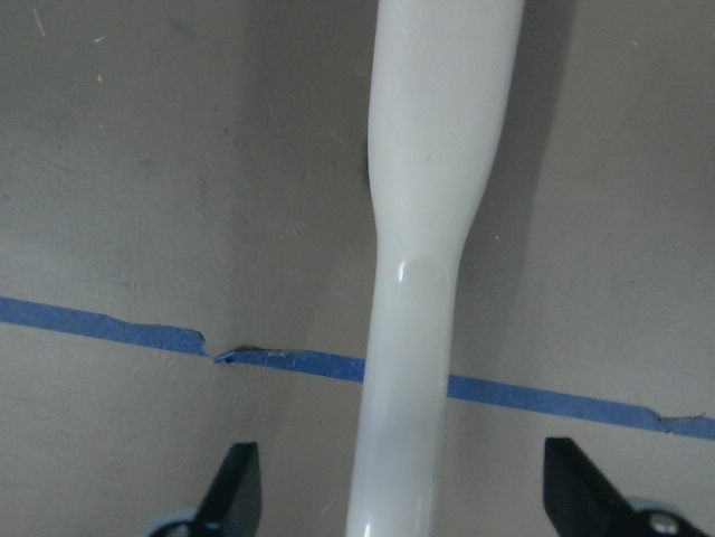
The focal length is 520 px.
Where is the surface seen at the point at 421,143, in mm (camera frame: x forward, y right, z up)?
(138, 17, 34)

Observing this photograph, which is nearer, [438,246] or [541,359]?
[438,246]

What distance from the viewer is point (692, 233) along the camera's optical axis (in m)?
0.203

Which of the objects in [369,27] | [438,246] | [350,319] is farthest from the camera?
[350,319]

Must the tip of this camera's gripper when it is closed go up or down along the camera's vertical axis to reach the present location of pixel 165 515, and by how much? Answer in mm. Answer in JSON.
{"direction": "down", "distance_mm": 45}

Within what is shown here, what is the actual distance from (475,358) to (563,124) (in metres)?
0.096

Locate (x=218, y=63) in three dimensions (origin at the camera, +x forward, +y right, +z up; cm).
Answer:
(18.4, -5.0, 7.3)

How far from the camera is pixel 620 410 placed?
0.711ft

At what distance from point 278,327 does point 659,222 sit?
0.154 metres

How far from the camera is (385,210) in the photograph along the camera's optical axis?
141 millimetres

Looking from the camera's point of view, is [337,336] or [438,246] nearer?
[438,246]

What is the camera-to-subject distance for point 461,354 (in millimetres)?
209

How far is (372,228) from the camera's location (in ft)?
0.648

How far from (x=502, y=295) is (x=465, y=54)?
0.099 metres

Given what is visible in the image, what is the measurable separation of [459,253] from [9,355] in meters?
0.178

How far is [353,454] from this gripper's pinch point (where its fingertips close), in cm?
6.0

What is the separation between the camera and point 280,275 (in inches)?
7.87

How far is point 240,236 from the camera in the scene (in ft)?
0.644

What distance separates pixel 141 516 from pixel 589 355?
19.8cm

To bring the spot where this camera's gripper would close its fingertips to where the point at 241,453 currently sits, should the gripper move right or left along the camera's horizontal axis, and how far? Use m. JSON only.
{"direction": "left", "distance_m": 0.044}

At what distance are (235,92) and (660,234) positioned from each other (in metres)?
0.171

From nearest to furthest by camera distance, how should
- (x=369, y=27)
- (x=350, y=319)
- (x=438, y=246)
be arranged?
(x=438, y=246) → (x=369, y=27) → (x=350, y=319)

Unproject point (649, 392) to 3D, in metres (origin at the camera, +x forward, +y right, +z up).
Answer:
(0.216, 0.121, -0.051)

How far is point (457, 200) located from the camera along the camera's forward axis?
0.470 feet

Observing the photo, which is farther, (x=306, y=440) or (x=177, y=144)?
(x=306, y=440)

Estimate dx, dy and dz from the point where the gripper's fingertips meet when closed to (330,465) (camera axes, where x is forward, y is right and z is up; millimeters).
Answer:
(56, -24, -24)

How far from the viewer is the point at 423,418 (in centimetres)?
13.9
